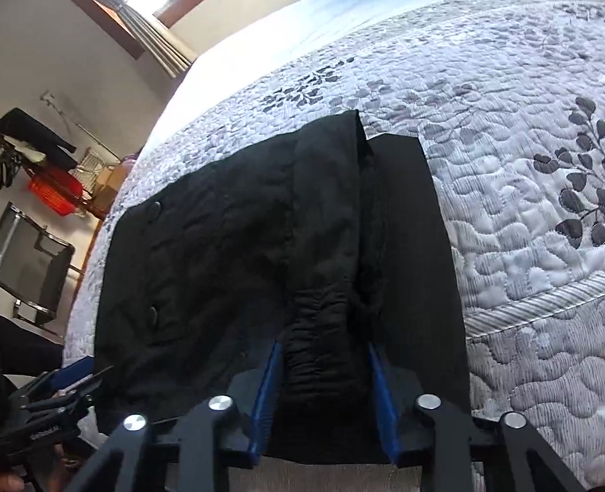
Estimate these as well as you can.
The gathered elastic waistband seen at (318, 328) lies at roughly 13.2 centimeters from the camera.
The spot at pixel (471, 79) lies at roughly 24.9 centimeters from the camera.
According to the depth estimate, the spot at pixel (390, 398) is 7.4 centimeters from the camera.
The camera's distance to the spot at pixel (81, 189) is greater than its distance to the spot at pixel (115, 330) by 153.6 centimeters.
